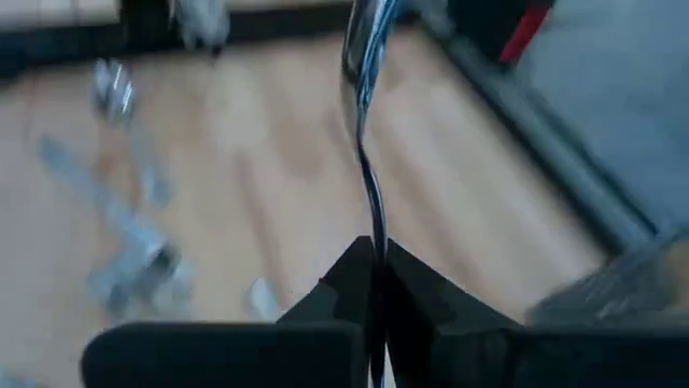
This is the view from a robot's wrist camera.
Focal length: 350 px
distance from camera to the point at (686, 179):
147.2 centimetres
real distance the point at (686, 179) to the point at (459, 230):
175.5 centimetres
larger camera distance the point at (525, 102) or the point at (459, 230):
The point at (525, 102)
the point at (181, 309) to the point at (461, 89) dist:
40.9 centimetres
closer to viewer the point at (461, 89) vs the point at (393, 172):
The point at (393, 172)
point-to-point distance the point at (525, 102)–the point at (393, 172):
22.1 centimetres
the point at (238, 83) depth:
41.6 centimetres
